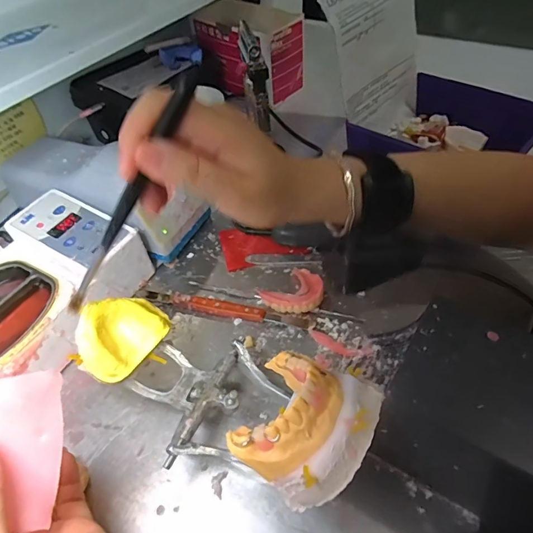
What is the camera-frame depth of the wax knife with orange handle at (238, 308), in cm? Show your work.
Edge pixels: (144, 293), (313, 326)
Actual size parallel to the image plane ≈ 15.4 cm
Apparent size = sqrt((313 - 144)^2 + (326 - 293)^2) = 172 px
Focal length ≈ 410 px
Distance from the camera = focal length * actual size / apparent size = 410 * 15.4 / 172 = 36.7 cm
